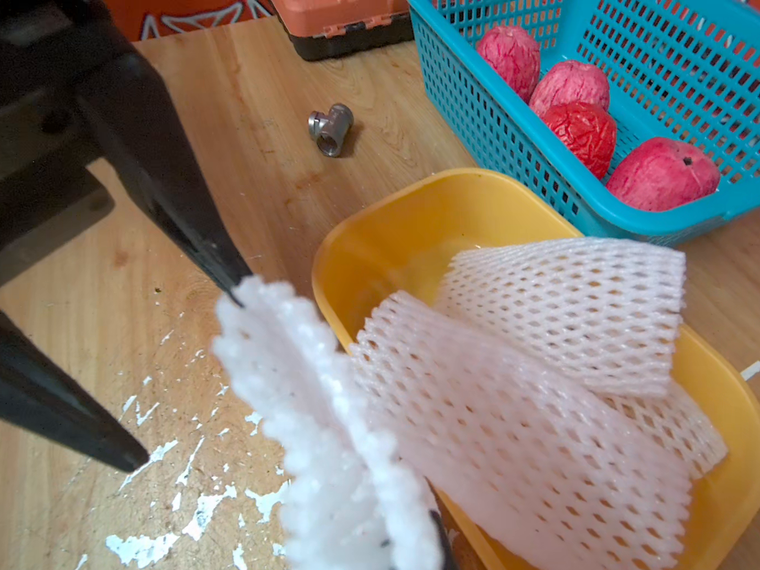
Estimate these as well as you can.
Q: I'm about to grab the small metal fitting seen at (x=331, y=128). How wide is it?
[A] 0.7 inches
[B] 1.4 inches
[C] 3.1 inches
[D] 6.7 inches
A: B
